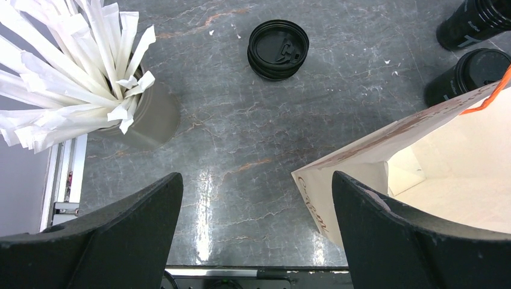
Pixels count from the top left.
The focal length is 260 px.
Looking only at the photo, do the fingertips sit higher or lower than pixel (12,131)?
In the photo, the fingertips appear lower than pixel (12,131).
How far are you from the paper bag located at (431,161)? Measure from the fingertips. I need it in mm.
376 millimetres in a straight line.
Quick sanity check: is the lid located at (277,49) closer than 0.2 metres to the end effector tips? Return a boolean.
False
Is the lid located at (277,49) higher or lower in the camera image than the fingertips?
In the camera image, the lid located at (277,49) appears higher than the fingertips.
